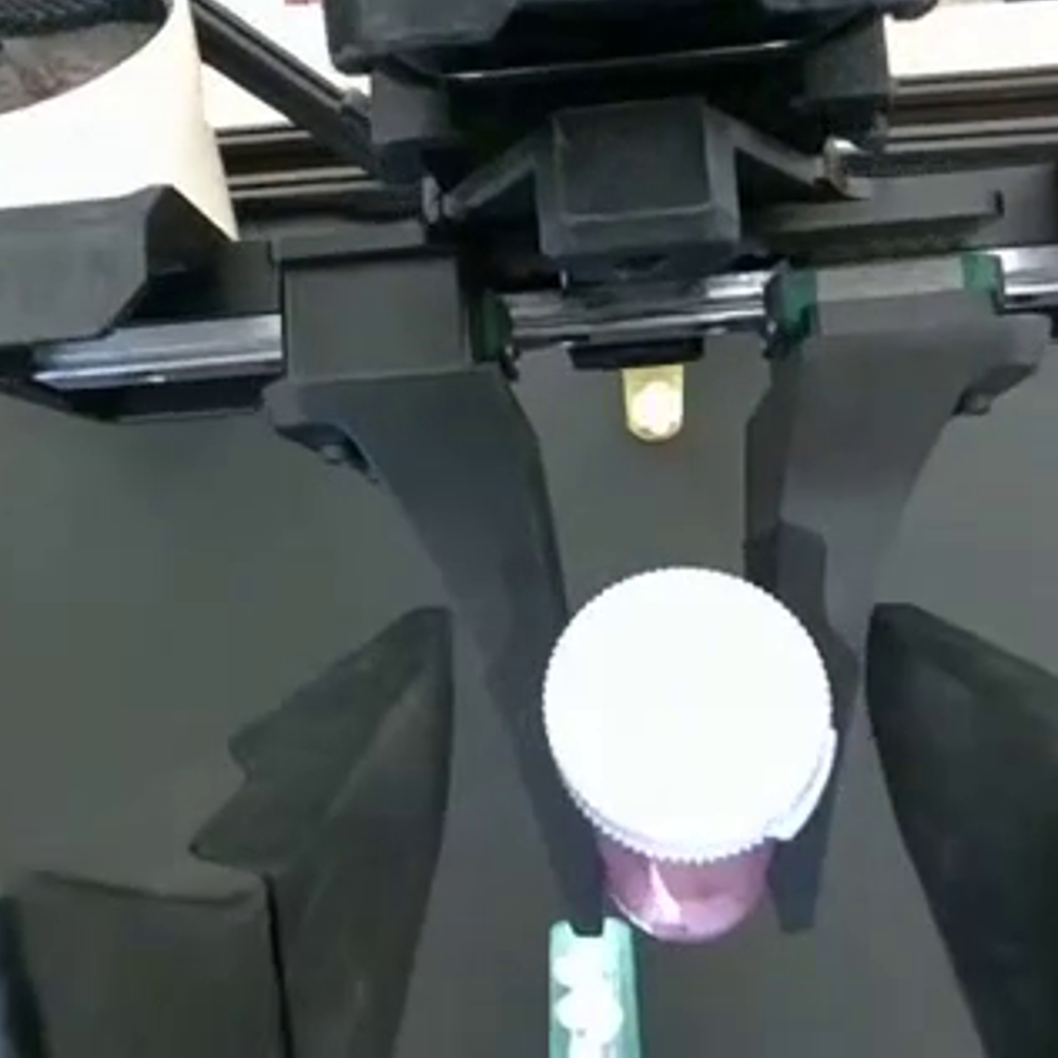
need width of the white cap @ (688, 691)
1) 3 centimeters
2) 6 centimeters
1
